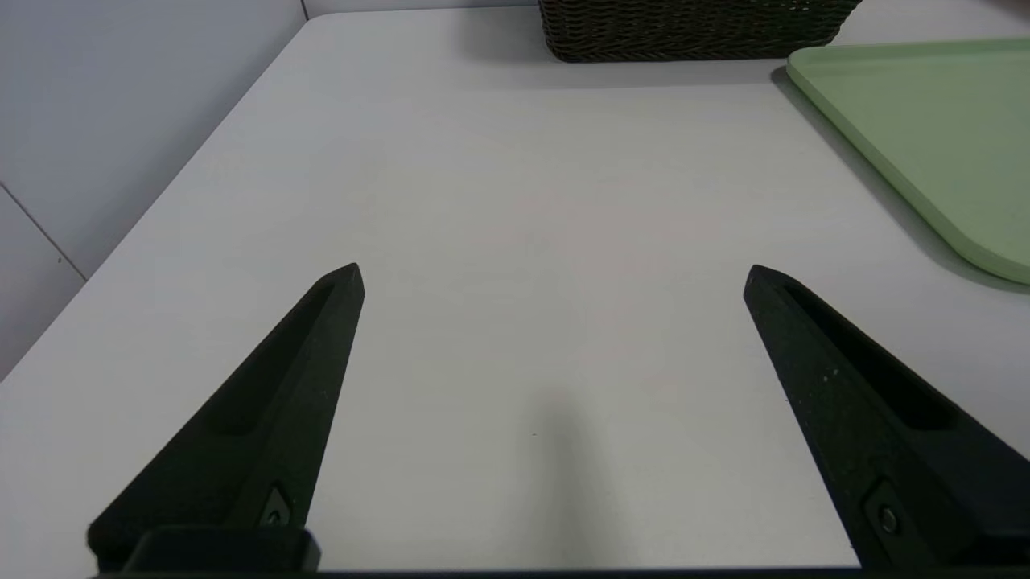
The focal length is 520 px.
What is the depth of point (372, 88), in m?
0.421
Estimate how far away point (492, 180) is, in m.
0.318
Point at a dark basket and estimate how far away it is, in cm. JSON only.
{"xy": [684, 31], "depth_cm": 41.4}
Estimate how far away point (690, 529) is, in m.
0.168
